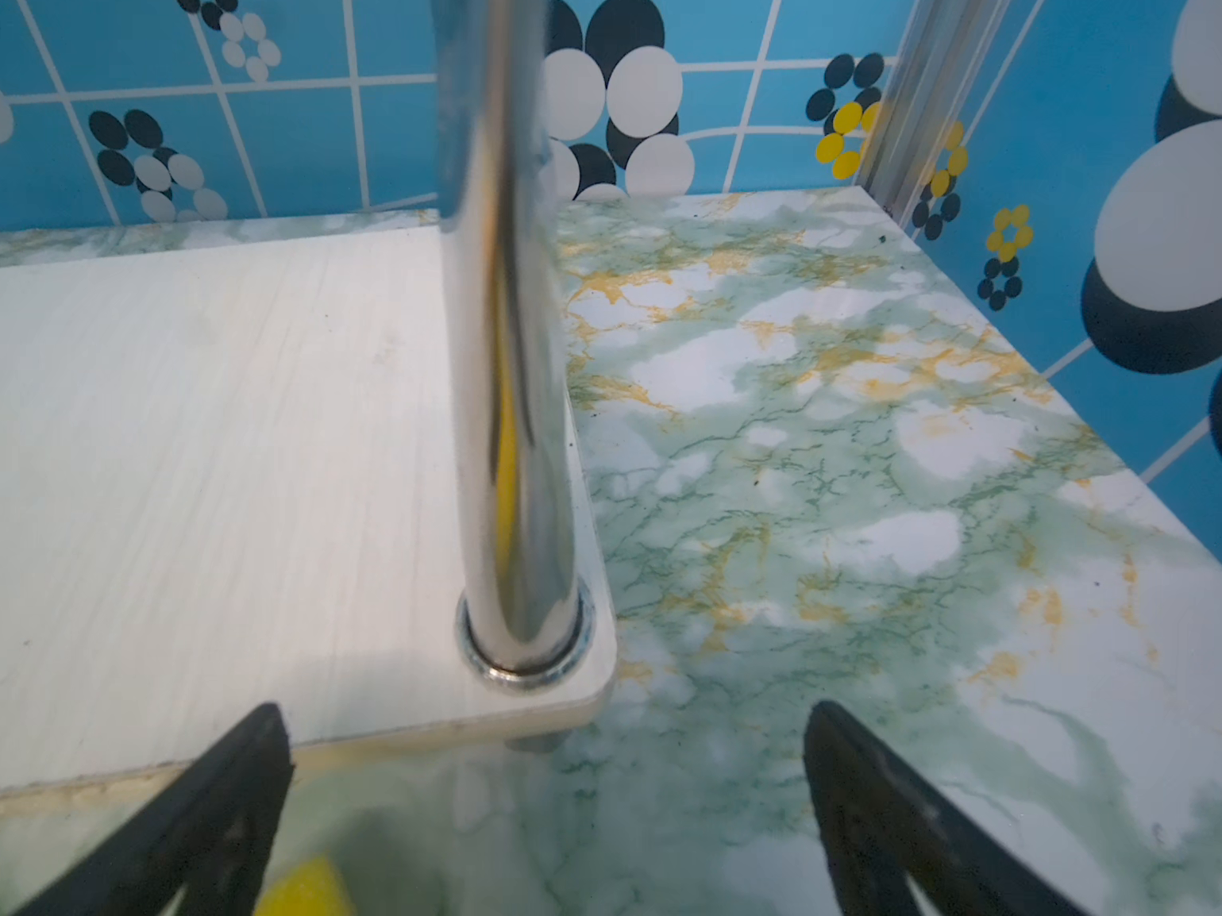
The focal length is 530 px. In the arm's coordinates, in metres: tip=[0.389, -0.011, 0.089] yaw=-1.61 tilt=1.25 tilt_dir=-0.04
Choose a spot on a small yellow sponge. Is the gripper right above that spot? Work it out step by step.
Small yellow sponge: pixel (304, 881)
Where the gripper would land: (543, 826)
Offset right in the picture ≈ -0.058 m
Offset up in the picture ≈ -0.012 m
Picture right, in the arm's axes = (cos(yaw), sin(yaw)) = (cos(-1.61), sin(-1.61)) = (-0.039, -0.999)
Picture up, in the arm's axes = (-sin(yaw), cos(yaw)) = (0.999, -0.039)
Move = offset right × picture right + offset up × picture up = -0.058 × (-0.039, -0.999) + (-0.012) × (0.999, -0.039) = (-0.010, 0.058) m
Target = tip + move = (0.389, -0.011) + (-0.010, 0.058) = (0.379, 0.047) m
Length of the move = √((-0.010)² + 0.058²) = 0.059 m
Lined up (within 0.02 m)? 0.059 ≥ 0.02, so no
